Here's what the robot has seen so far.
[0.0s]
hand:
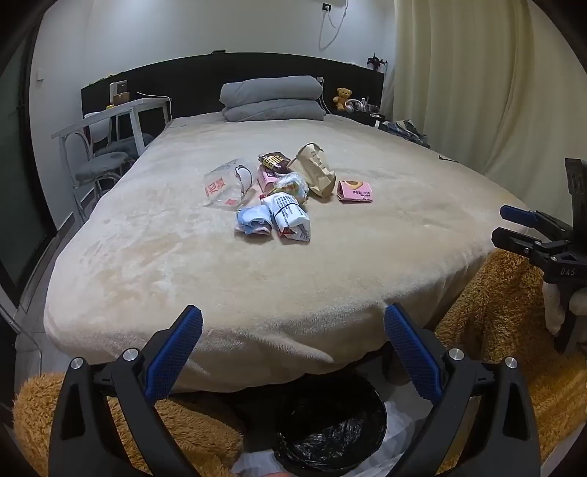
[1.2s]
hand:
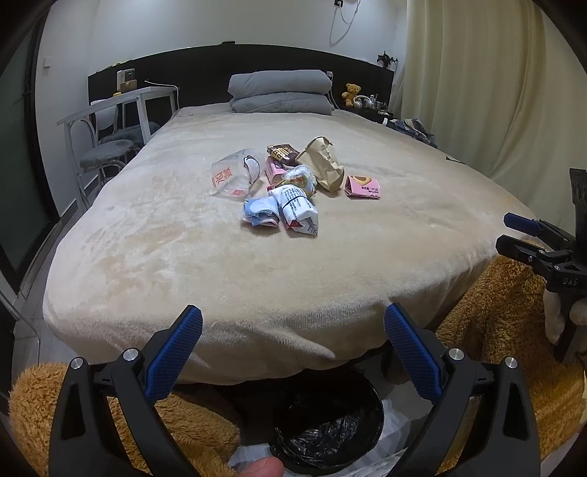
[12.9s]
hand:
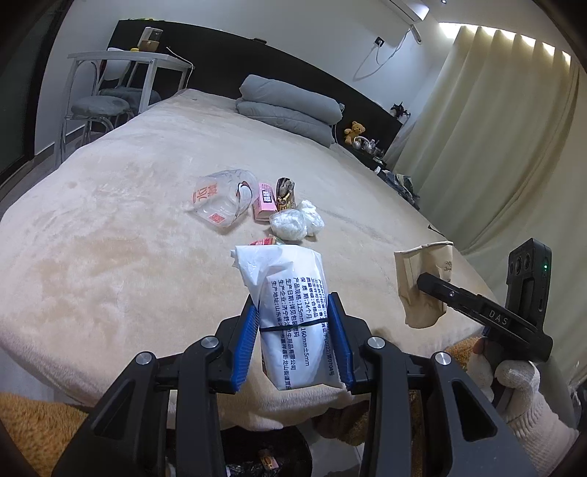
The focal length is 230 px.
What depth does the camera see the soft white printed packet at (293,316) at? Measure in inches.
3.9
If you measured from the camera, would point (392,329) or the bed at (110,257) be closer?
bed at (110,257)
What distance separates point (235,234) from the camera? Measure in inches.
11.4
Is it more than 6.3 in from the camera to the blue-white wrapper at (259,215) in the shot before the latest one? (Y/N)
Y
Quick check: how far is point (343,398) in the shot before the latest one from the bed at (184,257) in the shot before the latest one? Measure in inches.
20.7
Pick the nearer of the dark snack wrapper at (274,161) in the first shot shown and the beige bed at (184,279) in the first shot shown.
beige bed
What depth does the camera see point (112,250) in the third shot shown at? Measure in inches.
6.8
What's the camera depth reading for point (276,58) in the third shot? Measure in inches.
55.2
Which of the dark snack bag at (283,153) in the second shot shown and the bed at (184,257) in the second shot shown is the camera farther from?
dark snack bag
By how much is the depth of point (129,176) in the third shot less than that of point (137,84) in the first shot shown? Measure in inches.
36.6
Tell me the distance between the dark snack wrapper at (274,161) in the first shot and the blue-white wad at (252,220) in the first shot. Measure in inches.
6.5
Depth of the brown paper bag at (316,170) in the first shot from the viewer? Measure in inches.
14.6
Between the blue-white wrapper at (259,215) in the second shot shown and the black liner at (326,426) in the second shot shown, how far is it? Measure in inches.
20.8
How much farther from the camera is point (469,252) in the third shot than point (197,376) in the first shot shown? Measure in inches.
37.1
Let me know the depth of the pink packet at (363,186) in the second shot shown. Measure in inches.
14.9
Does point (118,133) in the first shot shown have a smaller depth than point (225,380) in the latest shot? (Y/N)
N
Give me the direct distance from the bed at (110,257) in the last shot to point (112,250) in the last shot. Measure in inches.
0.4
